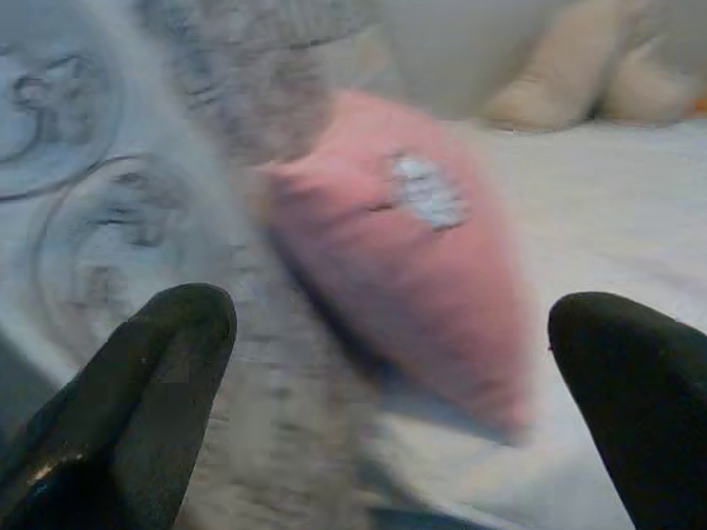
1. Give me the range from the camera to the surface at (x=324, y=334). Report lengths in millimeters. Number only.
367
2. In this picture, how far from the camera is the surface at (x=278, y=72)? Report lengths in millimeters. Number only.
522
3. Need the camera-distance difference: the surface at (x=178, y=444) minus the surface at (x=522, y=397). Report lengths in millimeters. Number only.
-337
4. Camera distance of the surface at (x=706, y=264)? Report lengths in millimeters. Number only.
637
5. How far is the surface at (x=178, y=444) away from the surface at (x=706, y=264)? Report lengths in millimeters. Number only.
728
